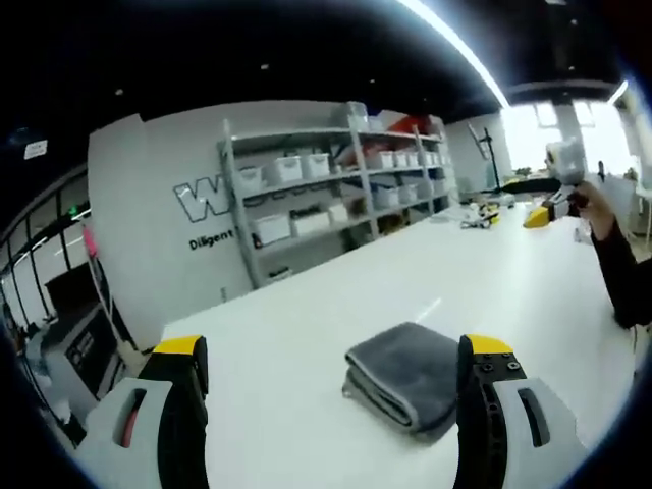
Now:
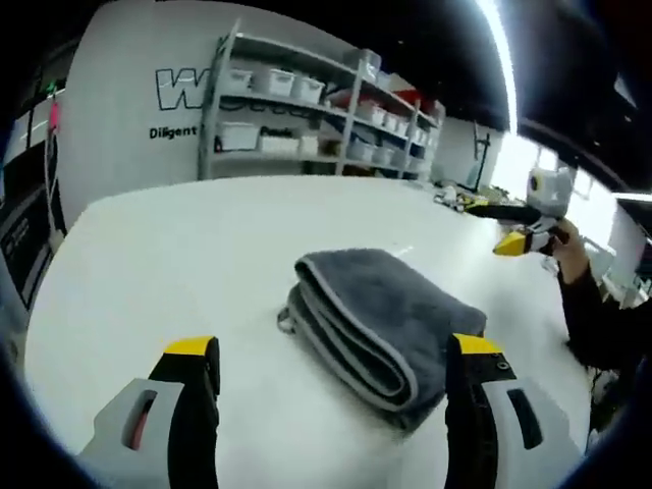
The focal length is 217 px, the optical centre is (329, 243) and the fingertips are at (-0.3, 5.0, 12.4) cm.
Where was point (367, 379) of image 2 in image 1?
[394, 416]
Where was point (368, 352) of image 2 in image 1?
[392, 401]
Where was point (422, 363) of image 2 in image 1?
[424, 401]
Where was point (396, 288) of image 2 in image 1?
[411, 354]
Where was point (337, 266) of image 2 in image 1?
[371, 350]
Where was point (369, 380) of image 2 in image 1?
[396, 416]
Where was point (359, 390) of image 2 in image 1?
[392, 422]
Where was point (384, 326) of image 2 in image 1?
[401, 383]
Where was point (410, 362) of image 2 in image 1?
[414, 403]
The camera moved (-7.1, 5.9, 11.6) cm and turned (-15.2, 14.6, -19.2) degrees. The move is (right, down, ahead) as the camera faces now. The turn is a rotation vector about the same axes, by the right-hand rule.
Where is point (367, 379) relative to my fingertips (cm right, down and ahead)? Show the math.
Same point in image 1: (394, 416)
Lens distortion: large, but it has little effect on this depth
With the camera's turn undone = (394, 416) rotated by (15.2, -14.6, 19.2) degrees = (291, 337)
Shift in x = 291 - 367 = -76 px
Pixels from centre = 291 - 329 = -38 px
Depth = (focal length * move right - pixels from centre * move ahead) / shift = (217 * (-7.1) - (-38) * 11.6) / (-76) = (-1540.7 - (-440.8)) / (-76) = -1099.9 / (-76) = 14.5 cm
Right of the camera ~ 3.0 cm
Down from the camera ~ 10.7 cm
From the fingertips = (right, down, depth) - fingertips = (3.0, 10.7, 14.5) - (-0.3, 5.0, 12.4) = (3.3, 5.7, 2.1) cm
Between the fingers? no
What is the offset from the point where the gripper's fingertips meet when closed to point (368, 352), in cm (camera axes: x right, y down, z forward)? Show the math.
Same point in image 1: (392, 401)
Lens distortion: large, but it has little effect on this depth
With the camera's turn undone = (392, 401) rotated by (15.2, -14.6, 19.2) degrees = (293, 326)
Shift in x = 293 - 368 = -75 px
Pixels from centre = 293 - 329 = -36 px
Depth = (focal length * move right - pixels from centre * move ahead) / shift = (217 * (-7.1) - (-36) * 11.6) / (-75) = (-1540.7 - (-417.6)) / (-75) = -1123.1 / (-75) = 15.0 cm
Right of the camera ~ 2.9 cm
Down from the camera ~ 8.4 cm
From the fingertips = (right, down, depth) - fingertips = (2.9, 8.4, 15.0) - (-0.3, 5.0, 12.4) = (3.2, 3.4, 2.6) cm
Between the fingers? no
